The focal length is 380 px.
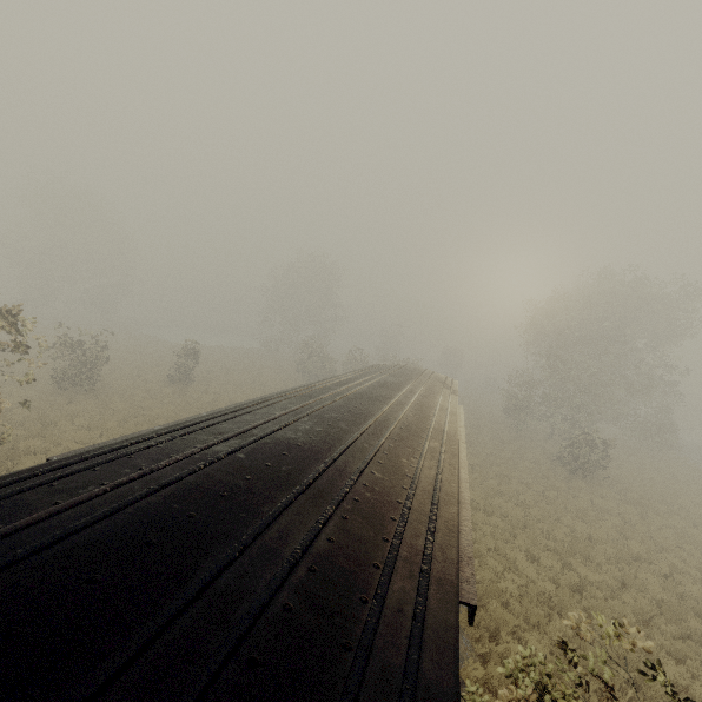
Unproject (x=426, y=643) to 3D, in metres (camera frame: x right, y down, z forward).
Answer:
(0.41, 1.56, 1.96)

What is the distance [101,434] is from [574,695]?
18992mm

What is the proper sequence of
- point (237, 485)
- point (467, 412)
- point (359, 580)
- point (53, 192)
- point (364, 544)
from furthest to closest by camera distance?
1. point (53, 192)
2. point (467, 412)
3. point (237, 485)
4. point (364, 544)
5. point (359, 580)

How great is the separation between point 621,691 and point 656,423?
3353 centimetres

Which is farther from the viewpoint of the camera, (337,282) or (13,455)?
(337,282)

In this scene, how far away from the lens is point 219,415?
5.12m

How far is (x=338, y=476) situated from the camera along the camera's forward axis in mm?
3476

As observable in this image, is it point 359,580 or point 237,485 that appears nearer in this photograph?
point 359,580

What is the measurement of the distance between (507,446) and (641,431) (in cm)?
1372

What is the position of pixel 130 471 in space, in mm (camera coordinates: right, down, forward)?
(-1746, 964, 2999)

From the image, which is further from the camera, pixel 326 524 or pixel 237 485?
pixel 237 485

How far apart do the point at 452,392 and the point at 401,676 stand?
1000 centimetres

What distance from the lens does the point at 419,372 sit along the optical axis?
13.3 m

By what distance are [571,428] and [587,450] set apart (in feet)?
21.2

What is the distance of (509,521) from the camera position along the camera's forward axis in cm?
1495

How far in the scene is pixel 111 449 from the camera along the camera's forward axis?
139 inches

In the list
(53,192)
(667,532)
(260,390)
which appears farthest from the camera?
(53,192)

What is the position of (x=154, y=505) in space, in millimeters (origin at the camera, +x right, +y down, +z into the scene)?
(-1276, 1016, 2458)

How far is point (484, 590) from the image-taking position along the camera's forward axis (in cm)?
1038

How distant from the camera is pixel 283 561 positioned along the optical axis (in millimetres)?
2188

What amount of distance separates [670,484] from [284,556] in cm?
3041

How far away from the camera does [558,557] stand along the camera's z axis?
12.8 m
